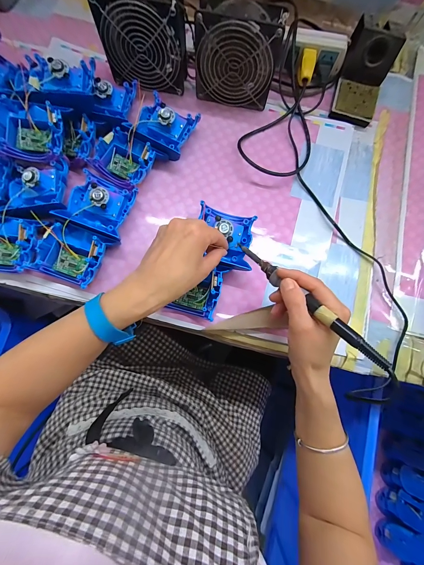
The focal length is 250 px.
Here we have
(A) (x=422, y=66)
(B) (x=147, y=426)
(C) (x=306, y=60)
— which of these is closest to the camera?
(B) (x=147, y=426)

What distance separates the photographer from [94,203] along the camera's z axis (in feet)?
1.092

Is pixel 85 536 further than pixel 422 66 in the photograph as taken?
No

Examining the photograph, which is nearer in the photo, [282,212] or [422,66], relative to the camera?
[282,212]

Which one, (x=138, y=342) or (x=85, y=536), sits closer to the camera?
(x=85, y=536)

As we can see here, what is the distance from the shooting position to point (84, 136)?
35.8cm

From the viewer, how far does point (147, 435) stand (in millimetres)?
327

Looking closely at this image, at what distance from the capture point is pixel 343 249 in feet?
1.231

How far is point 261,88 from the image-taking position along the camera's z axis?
39.2cm

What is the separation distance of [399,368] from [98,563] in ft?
1.304

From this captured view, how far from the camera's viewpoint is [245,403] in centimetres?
52.0

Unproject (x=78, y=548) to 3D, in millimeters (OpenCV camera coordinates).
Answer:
(-83, 165, 153)

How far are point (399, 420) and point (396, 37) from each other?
33.57 inches

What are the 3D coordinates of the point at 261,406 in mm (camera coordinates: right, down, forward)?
(109, 270, 540)

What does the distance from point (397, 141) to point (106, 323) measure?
542 millimetres

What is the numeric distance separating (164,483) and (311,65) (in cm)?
60.0

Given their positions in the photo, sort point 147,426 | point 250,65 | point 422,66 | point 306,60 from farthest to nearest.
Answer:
point 422,66 → point 306,60 → point 250,65 → point 147,426

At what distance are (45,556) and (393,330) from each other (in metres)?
0.424

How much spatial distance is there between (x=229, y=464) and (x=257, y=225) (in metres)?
0.425

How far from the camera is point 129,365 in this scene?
48.9 cm

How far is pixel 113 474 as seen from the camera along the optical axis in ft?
0.683

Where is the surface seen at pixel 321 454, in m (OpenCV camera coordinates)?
(0.126, 0.199, 0.285)

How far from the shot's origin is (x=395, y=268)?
376 millimetres
